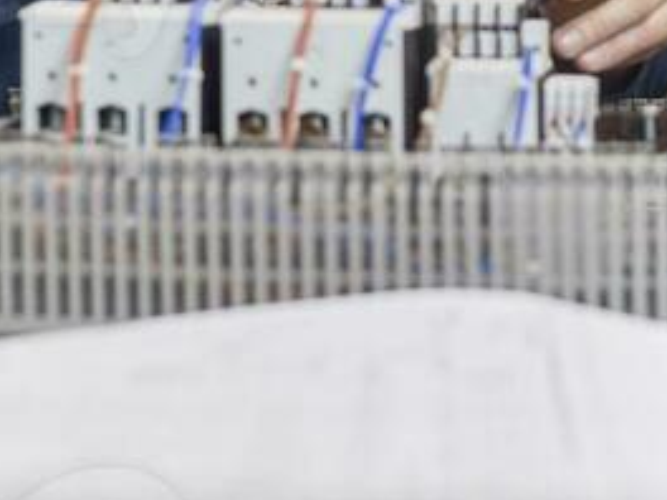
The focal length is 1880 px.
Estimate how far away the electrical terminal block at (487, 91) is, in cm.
91.4
